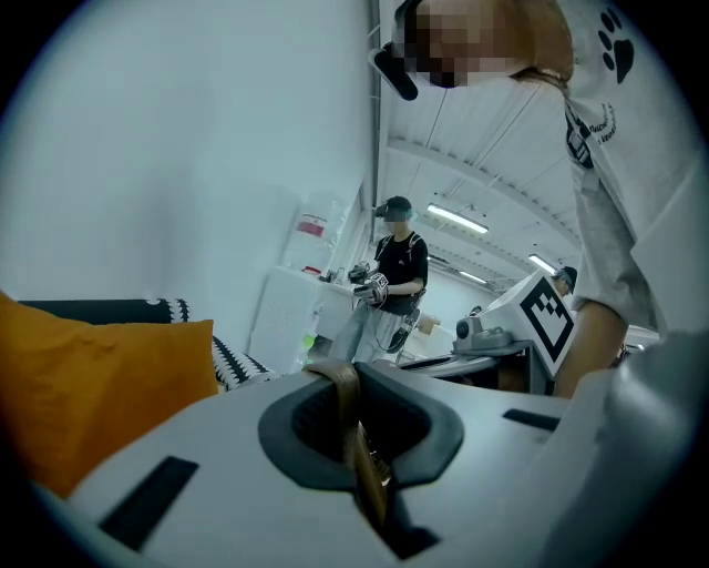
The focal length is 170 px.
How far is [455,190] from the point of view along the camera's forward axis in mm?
2260

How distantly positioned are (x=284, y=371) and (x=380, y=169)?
272.4cm

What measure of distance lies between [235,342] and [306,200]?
0.886 metres

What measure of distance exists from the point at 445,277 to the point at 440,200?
6.270ft

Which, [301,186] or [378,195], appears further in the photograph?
[378,195]

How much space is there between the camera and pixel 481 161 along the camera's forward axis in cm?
155.6

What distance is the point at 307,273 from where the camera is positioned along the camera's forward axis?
0.911 metres

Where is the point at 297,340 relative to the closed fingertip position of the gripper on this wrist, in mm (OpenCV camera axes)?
(-289, 237, 714)

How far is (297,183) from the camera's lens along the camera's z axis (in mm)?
792

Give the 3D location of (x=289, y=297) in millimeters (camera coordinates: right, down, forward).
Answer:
(-324, 73, 846)

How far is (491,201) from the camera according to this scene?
2070 mm

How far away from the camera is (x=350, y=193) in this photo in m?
1.585

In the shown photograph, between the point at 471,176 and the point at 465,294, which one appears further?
the point at 465,294

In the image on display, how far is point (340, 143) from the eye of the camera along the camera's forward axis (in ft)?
3.283

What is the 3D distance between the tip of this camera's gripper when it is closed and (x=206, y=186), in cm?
64.2

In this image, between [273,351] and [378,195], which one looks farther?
[378,195]

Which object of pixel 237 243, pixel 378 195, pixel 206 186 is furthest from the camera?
pixel 378 195

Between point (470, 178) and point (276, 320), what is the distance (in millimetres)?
2654

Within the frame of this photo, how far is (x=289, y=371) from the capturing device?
81.2cm

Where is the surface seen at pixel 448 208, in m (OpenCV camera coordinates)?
(1.807, -1.426, 2.766)

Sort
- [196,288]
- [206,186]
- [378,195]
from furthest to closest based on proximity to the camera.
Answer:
1. [378,195]
2. [196,288]
3. [206,186]

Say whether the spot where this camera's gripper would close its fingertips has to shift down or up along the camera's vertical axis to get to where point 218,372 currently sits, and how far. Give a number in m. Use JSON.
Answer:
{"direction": "down", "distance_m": 0.184}

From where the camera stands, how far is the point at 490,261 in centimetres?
353.3

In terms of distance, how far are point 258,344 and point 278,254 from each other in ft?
1.690

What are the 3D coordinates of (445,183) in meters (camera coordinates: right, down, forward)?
(1.482, -1.582, 2.231)

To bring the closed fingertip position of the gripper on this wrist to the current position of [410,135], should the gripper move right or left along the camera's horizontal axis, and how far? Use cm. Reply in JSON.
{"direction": "right", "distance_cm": 74.5}

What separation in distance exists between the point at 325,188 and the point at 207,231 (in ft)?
2.786
